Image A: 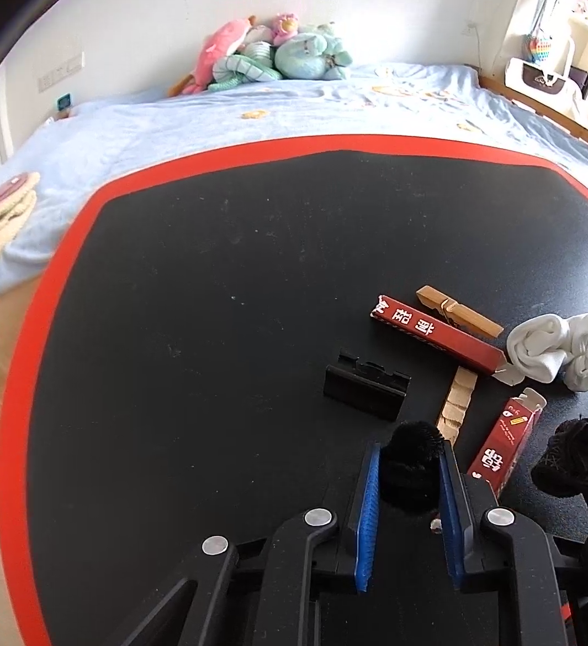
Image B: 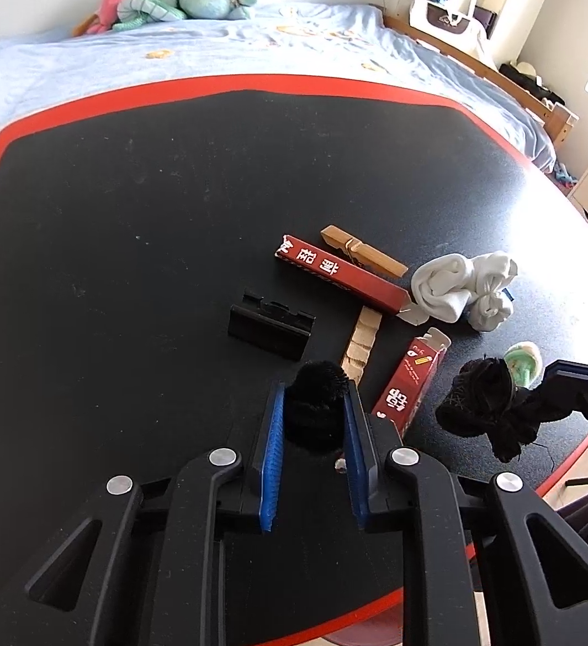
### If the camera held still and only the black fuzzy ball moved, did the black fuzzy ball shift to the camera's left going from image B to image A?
no

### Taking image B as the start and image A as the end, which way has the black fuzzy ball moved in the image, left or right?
right

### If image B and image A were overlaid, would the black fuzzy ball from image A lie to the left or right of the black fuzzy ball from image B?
right

